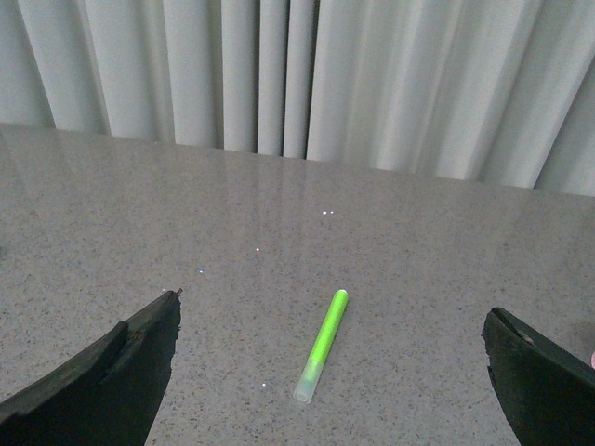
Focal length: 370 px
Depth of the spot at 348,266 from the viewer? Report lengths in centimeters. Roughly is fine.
45 cm
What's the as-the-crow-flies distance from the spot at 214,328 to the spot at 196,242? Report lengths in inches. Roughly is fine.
6 in
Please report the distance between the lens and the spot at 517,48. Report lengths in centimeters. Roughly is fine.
58 cm
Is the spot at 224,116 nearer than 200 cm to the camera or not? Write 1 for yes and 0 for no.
1
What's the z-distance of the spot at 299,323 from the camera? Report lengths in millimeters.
372 mm
